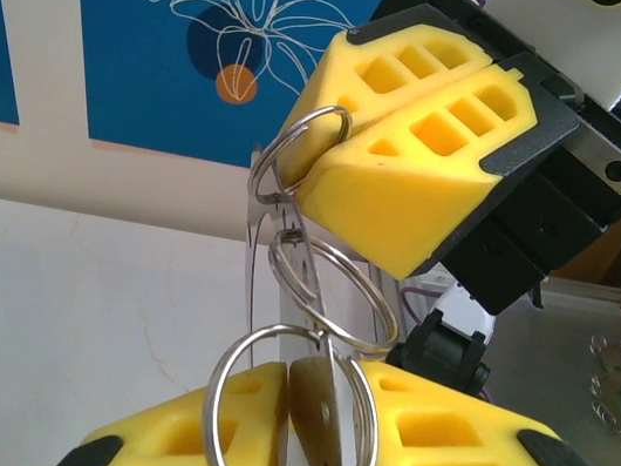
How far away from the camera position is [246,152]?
29.07 inches

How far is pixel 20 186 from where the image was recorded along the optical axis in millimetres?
792

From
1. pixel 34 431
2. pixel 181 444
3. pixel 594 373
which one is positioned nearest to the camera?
pixel 181 444

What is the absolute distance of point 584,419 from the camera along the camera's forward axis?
0.61 metres

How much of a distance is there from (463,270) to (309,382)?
0.09 metres

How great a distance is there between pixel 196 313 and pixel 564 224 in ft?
1.87

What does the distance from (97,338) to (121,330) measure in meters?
0.03

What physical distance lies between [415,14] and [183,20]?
606 millimetres

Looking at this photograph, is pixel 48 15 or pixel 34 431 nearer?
pixel 34 431

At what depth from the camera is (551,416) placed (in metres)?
0.61

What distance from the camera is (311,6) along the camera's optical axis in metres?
0.62

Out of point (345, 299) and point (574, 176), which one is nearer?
point (574, 176)

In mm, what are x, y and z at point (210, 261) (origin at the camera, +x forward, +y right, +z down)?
(741, -160, 44)

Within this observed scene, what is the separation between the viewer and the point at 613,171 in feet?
0.42

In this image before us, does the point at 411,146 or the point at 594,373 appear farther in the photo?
the point at 594,373

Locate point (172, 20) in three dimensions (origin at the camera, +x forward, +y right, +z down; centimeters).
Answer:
(63.4, -19.4, -29.9)

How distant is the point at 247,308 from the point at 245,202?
20.9cm

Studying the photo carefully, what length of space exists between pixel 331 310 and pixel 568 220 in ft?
1.86

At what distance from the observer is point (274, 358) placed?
0.60 m

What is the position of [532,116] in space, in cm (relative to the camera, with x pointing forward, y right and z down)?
(10.7, 5.2, -2.7)

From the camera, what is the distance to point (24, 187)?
0.79 meters

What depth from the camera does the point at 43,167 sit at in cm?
77.1

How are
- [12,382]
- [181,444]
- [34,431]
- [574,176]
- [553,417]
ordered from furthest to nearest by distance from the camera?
[553,417] → [12,382] → [34,431] → [574,176] → [181,444]
